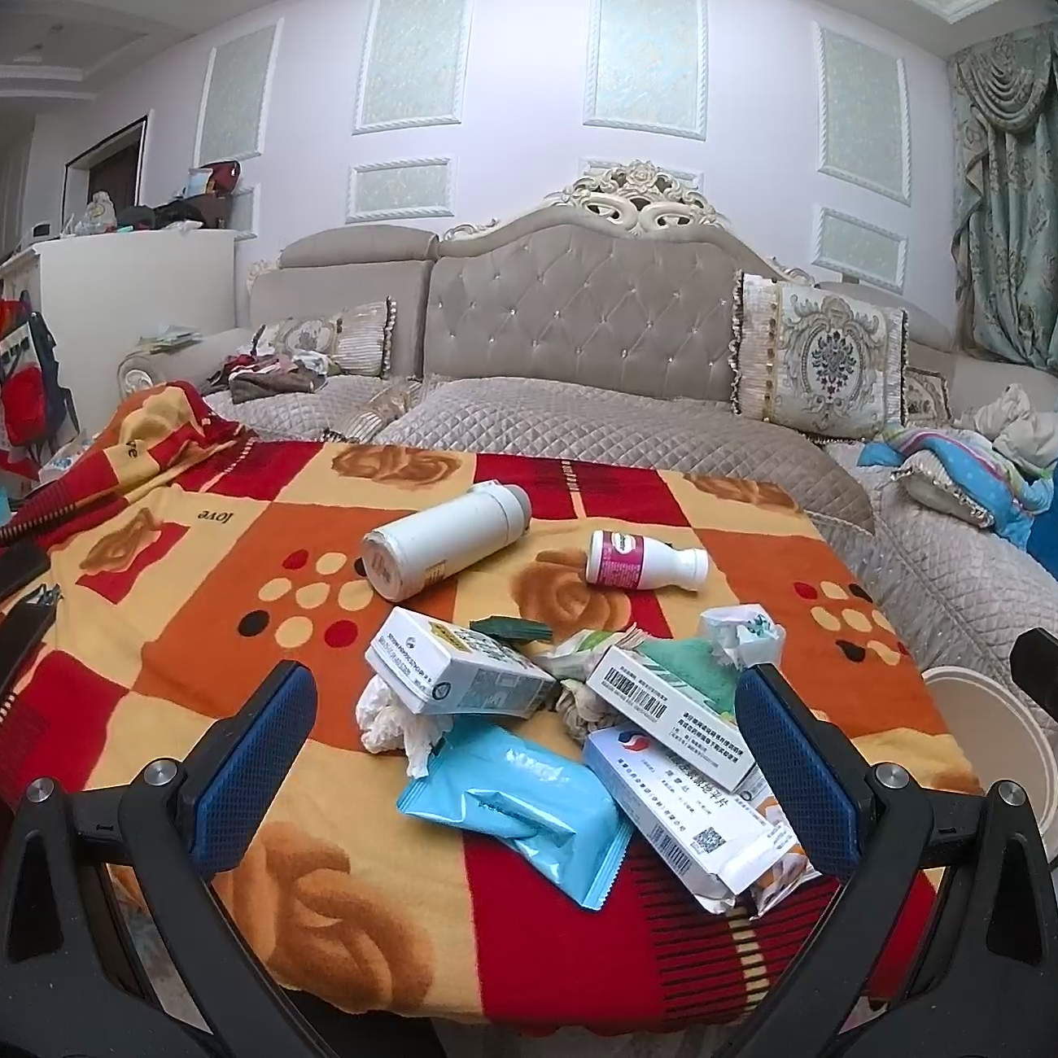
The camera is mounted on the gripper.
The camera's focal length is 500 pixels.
**open gripper how much for the white flask? Roughly is fine. Spell it out. It may not be in the frame, in which case answer "null".**
Sixty-two millimetres

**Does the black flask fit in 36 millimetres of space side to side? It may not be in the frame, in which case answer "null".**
null

**Point to a blue wipes packet. It may not be in the frame, in which case answer "null".**
<518, 802>

**Where in the image can you see a white carton? It may not be in the frame, in which case answer "null".**
<456, 672>

**Give the pixel coordinates of the tabletop. It may not be in the frame, in which case answer "null".**
<151, 652>

